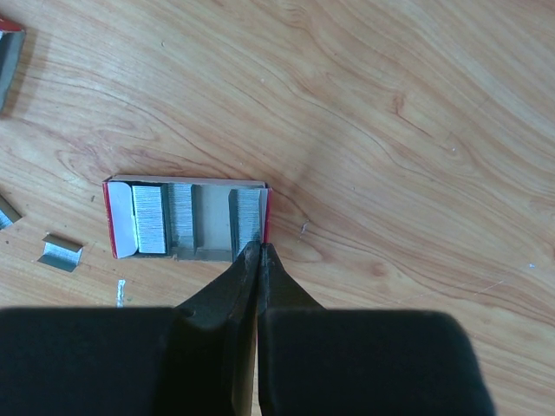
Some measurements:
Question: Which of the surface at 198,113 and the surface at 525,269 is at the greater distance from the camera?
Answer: The surface at 525,269.

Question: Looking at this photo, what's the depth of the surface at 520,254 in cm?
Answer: 17.5 centimetres.

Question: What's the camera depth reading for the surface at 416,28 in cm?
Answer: 13.0 centimetres.

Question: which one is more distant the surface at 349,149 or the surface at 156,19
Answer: The surface at 349,149.

